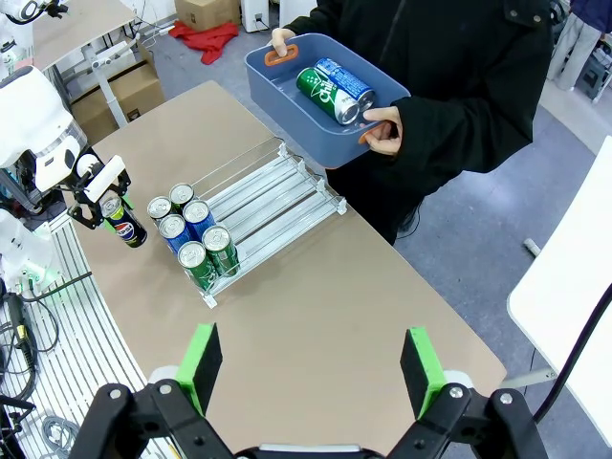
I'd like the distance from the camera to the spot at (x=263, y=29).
2.67 m
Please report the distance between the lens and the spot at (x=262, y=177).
0.84 m
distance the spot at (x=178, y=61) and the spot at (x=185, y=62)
0.08 m
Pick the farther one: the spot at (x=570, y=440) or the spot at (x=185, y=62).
the spot at (x=185, y=62)
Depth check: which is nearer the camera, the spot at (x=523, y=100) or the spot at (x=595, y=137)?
the spot at (x=523, y=100)
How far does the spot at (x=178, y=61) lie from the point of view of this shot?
2.47 m
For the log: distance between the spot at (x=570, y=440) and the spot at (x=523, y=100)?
1.86 m
